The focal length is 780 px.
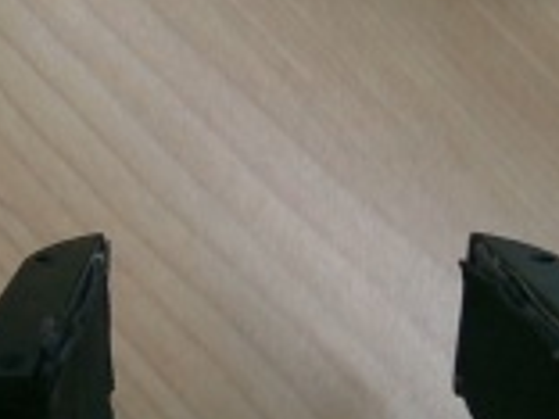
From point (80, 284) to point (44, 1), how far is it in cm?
12.0

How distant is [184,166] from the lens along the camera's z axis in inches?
6.82

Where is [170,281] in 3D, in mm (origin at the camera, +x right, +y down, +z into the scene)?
(-24, 15, 166)

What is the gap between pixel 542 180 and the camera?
17.3 centimetres

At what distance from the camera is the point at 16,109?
0.177m

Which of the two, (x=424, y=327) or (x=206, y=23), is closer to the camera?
(x=424, y=327)

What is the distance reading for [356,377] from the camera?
6.30 inches

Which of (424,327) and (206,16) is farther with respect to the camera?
(206,16)

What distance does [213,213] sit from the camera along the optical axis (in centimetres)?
17.0

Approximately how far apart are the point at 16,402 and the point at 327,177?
0.113 metres

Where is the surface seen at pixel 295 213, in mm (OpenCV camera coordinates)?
(3, 1, 170)

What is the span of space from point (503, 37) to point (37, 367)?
145mm

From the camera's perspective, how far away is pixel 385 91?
0.587 ft

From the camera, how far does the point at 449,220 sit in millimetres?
170

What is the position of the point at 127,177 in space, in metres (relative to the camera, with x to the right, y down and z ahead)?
(-0.034, -0.007, 0.172)

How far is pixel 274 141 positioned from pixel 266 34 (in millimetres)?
27

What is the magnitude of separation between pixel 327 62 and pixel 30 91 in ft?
0.226

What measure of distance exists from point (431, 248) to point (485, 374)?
0.075m

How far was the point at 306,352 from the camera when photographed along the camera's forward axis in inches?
6.35

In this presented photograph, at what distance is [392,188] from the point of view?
0.172 metres
